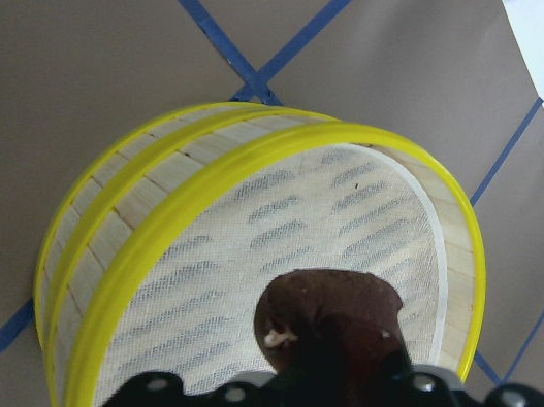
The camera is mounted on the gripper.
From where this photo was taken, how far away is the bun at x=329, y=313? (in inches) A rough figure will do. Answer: About 5 in from the camera.
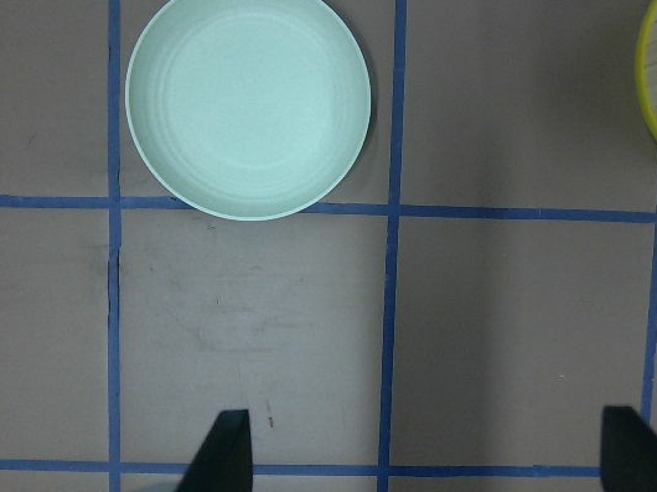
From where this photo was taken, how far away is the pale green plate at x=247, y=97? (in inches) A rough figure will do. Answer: About 19 in from the camera.
